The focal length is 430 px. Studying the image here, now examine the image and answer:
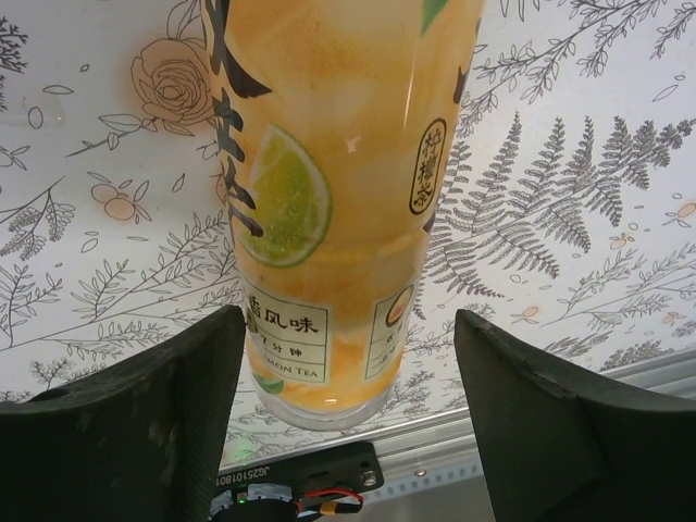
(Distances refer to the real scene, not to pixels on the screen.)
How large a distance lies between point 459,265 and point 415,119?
0.419ft

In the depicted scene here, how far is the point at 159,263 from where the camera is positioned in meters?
0.174

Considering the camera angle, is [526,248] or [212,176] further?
[526,248]

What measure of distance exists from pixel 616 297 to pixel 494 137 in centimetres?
14.7

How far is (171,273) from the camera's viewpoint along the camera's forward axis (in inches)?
7.04

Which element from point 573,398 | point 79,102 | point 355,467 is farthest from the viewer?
point 355,467

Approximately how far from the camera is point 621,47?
0.483 ft

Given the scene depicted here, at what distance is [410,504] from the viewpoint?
41.5 cm

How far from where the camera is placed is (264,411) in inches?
10.28

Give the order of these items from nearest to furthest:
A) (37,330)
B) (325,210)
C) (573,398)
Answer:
(573,398), (325,210), (37,330)

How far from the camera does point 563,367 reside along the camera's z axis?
0.095 metres

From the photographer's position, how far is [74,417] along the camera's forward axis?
0.061 metres

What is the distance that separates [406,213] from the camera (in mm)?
105

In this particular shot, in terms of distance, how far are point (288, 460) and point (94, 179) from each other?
23.9 centimetres

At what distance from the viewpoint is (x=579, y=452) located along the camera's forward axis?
2.88 inches

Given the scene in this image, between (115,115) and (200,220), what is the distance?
4.6 cm

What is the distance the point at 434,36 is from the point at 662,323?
0.284 m

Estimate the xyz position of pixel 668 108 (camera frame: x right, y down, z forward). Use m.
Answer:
(0.128, -0.061, 0.166)

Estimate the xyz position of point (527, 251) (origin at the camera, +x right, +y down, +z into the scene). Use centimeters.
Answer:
(9.0, -0.5, 20.7)

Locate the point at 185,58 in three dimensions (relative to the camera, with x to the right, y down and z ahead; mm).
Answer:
(-47, -61, 127)

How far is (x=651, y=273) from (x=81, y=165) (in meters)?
0.280

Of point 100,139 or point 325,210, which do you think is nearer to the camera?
point 325,210

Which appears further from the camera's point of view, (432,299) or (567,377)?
(432,299)
